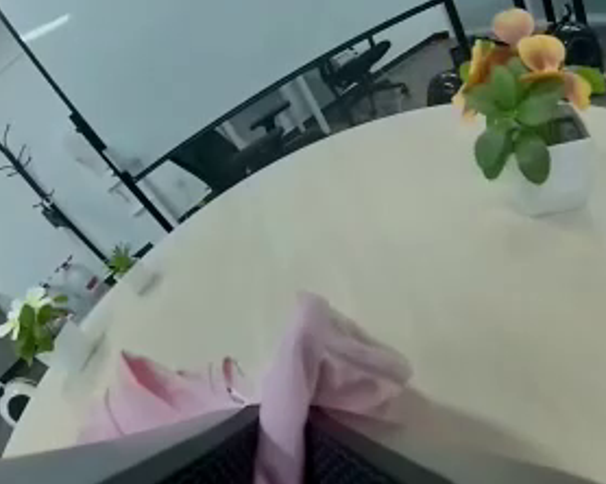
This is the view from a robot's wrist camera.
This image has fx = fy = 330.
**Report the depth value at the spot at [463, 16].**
Its depth is about 10.4 feet.

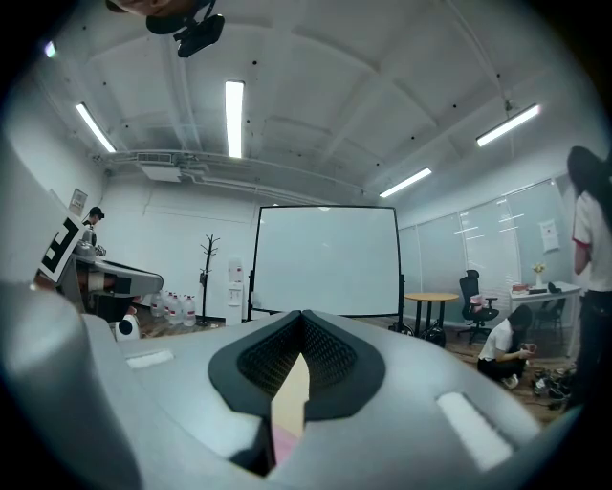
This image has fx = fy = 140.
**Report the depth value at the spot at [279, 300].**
Its depth is about 3.5 feet.

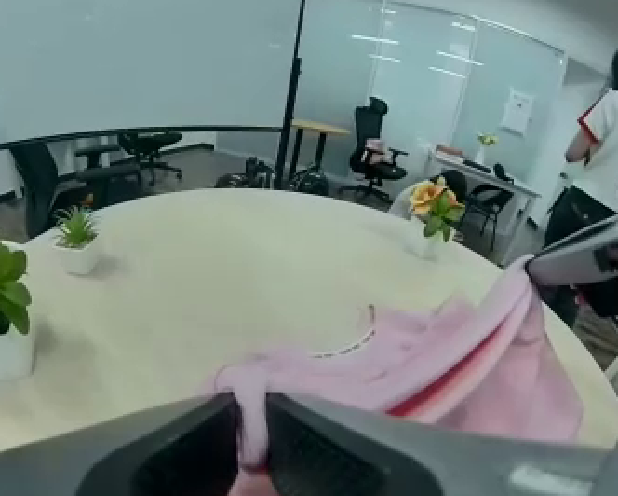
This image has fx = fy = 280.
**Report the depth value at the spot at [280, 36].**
Its depth is about 3.2 feet.

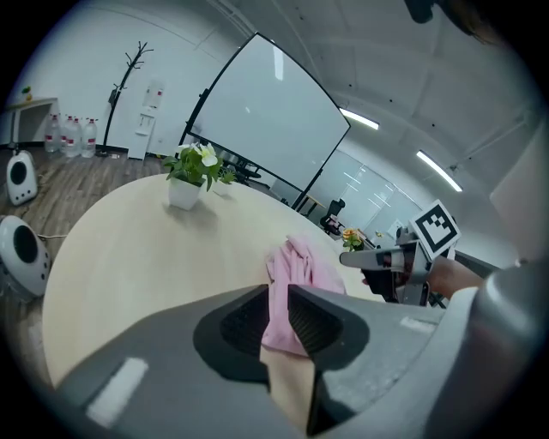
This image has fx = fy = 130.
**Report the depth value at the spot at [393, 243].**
Its depth is about 9.1 feet.

